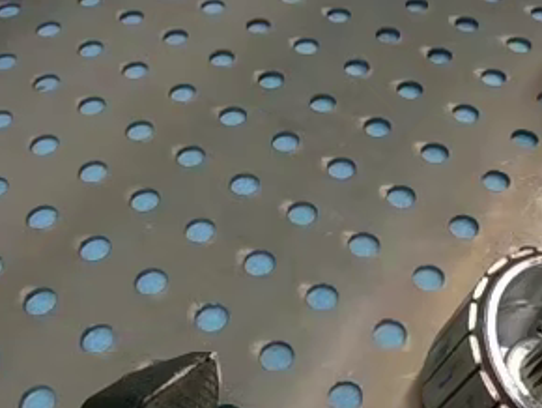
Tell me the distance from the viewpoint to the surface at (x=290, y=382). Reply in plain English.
Seen from the camera, the surface at (x=290, y=382) lies at a depth of 12.7 cm.
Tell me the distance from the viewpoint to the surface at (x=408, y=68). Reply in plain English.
Seen from the camera, the surface at (x=408, y=68) lies at a depth of 18.0 cm.
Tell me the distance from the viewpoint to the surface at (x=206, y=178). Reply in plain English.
Seen from the camera, the surface at (x=206, y=178) lies at a depth of 16.2 cm.
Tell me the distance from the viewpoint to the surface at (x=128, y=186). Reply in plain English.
Seen from the camera, the surface at (x=128, y=186) lies at a depth of 16.2 cm.
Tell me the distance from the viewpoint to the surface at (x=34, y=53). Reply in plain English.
Seen from the camera, the surface at (x=34, y=53) lies at a depth of 19.6 cm.
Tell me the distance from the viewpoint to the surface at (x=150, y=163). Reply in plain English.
Seen from the camera, the surface at (x=150, y=163) lies at a depth of 16.6 cm.
